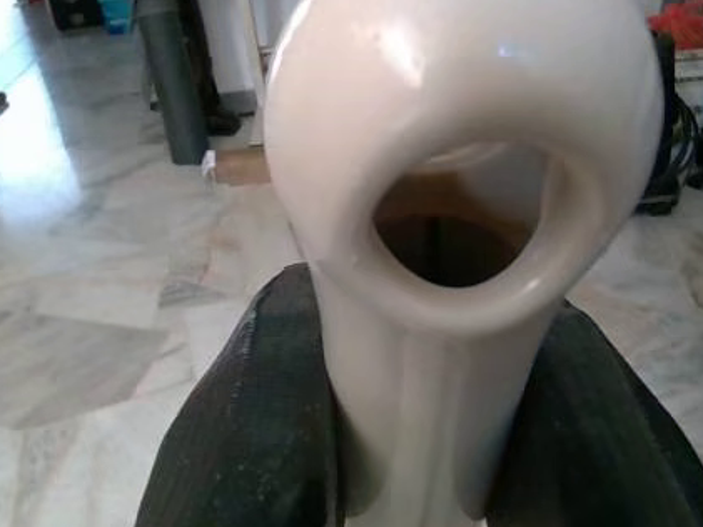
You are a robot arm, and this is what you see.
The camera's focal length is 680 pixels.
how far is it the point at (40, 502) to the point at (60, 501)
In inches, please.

I get 1.2 inches.

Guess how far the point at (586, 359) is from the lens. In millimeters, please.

Looks like 71 millimeters.

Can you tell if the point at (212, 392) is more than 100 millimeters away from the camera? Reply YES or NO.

NO.

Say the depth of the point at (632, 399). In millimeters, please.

68 millimeters from the camera.

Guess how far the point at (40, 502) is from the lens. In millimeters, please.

Estimated at 1019 millimeters.

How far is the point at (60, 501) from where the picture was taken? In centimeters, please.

The depth is 102.1 centimeters.

